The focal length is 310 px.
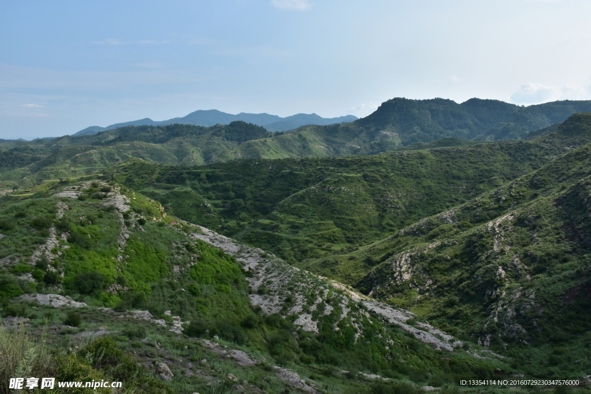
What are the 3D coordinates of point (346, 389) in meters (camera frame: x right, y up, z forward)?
(3.09, -11.67, 18.52)

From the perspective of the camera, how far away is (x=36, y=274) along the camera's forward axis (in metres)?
21.8

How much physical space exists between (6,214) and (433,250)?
249 ft

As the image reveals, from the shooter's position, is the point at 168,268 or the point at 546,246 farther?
the point at 546,246

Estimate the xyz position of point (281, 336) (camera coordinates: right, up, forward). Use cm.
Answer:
(-121, -1193, 2625)

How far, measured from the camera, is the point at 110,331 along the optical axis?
16844 mm

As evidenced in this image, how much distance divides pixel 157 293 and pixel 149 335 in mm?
9889

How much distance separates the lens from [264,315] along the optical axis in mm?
29578

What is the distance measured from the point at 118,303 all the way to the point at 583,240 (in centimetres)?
7057

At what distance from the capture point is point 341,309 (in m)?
32.0

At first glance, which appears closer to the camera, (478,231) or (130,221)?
(130,221)

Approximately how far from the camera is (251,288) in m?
34.2

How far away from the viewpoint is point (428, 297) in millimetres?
60156

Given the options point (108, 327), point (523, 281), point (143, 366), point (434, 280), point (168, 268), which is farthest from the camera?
point (434, 280)

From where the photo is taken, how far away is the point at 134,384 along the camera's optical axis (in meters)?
9.99

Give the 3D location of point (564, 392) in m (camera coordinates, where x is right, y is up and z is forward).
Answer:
(18.51, -13.45, 21.03)

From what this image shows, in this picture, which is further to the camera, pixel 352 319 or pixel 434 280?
pixel 434 280

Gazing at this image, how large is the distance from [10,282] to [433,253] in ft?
241

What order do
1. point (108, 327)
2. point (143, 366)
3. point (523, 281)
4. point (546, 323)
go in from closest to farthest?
1. point (143, 366)
2. point (108, 327)
3. point (546, 323)
4. point (523, 281)

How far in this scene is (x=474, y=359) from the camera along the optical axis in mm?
33219

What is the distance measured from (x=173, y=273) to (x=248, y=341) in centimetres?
1168

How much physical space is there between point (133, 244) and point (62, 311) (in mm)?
13272

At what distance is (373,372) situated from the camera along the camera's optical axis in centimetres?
2600
